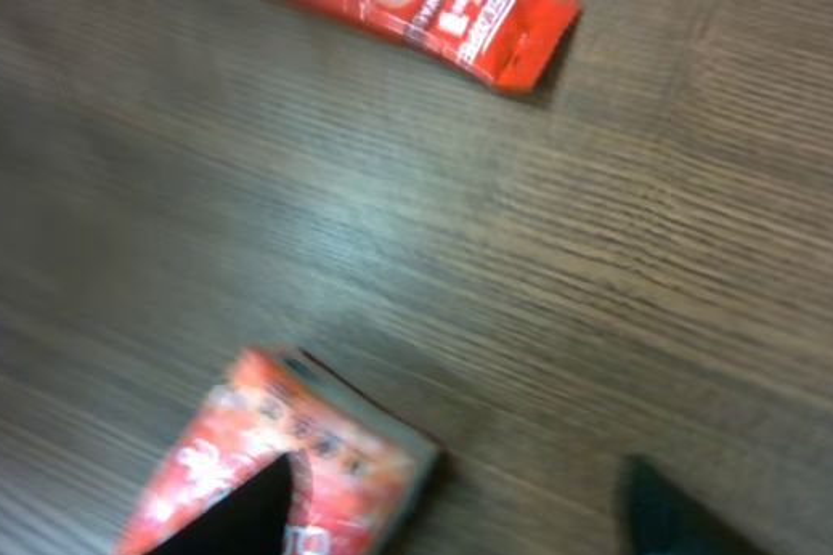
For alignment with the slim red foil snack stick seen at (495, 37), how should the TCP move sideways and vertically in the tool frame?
9 mm to the right and 74 mm up
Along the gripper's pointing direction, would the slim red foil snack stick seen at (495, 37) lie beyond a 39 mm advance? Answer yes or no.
yes
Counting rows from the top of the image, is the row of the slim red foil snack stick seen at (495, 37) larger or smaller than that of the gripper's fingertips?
smaller
